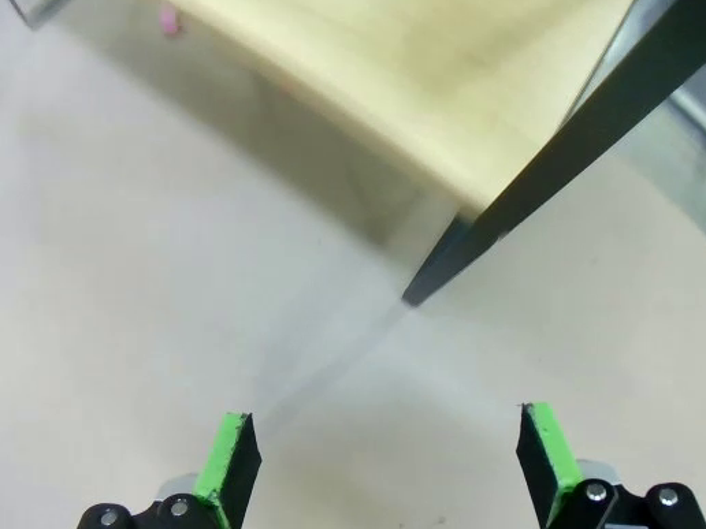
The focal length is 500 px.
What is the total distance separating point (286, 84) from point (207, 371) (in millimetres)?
195

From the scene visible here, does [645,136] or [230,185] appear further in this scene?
[645,136]

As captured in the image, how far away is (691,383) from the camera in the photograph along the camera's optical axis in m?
0.32

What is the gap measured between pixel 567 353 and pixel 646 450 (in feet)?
0.35

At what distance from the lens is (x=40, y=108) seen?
32.4 cm

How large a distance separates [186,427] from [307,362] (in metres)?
0.09

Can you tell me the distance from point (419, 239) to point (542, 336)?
4.25 inches

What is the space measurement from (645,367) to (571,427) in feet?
0.26

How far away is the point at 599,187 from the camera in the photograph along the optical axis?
1.142ft

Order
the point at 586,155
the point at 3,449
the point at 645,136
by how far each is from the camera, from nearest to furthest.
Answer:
the point at 586,155, the point at 3,449, the point at 645,136

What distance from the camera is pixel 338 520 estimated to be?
283 millimetres

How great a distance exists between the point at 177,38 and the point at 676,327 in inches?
17.92

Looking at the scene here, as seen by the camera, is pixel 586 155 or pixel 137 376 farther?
pixel 137 376

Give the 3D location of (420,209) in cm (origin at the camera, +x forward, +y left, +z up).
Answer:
(33.0, -4.6, 3.7)

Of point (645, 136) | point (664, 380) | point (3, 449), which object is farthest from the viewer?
point (645, 136)

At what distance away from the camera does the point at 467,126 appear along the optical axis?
163 millimetres

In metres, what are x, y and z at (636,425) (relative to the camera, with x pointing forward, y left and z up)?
(0.309, -0.210, -0.118)

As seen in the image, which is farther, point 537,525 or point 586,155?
point 537,525

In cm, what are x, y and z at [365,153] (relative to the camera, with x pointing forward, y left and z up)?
(33.6, -0.9, 7.7)

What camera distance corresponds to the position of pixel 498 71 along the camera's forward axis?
0.556ft

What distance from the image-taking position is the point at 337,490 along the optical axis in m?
0.29

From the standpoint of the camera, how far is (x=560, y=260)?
332 mm

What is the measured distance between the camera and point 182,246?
311mm
